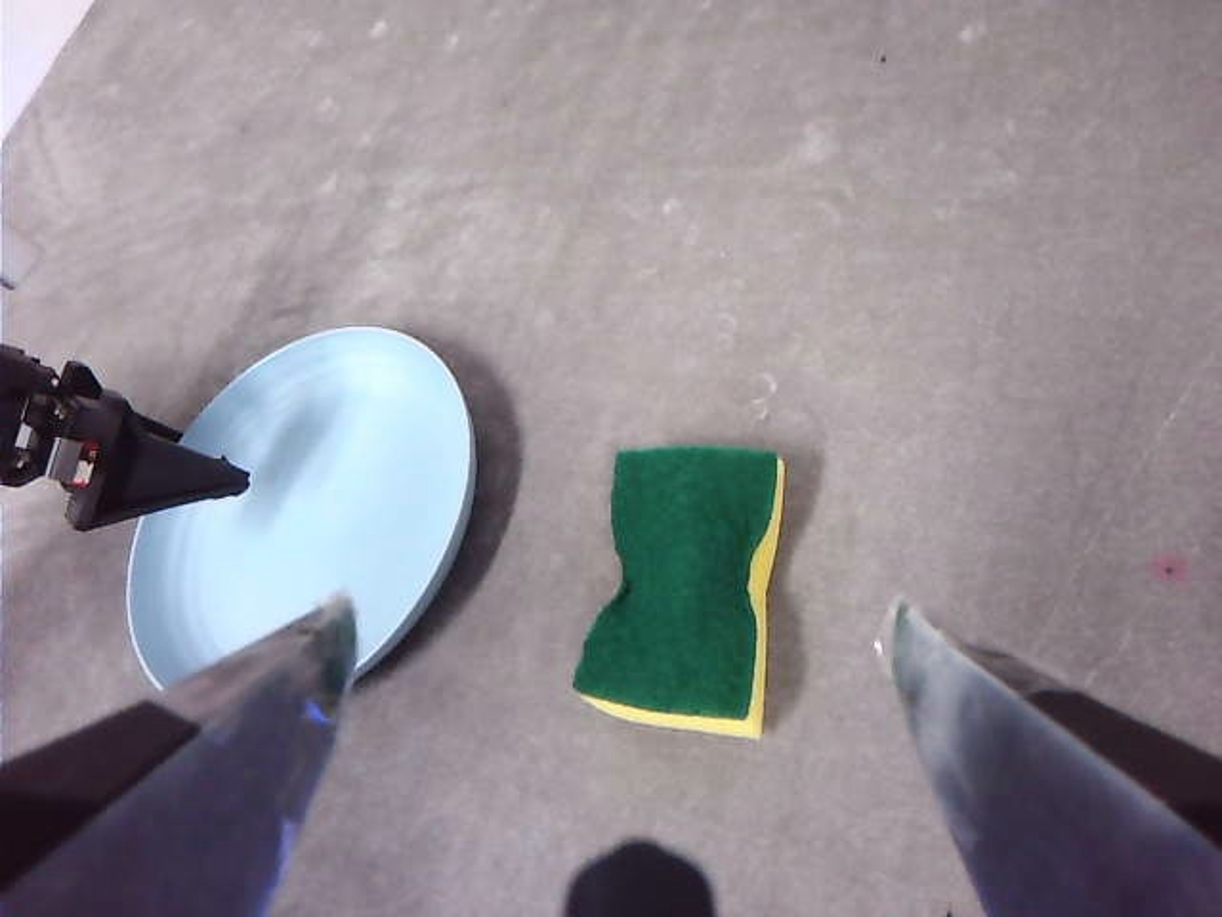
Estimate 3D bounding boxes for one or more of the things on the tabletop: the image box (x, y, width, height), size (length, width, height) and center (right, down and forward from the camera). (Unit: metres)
green yellow sponge: [575, 447, 210, 290]; [0.101, 0.066, 0.037]; [0.031, 0.050, 0.326] m

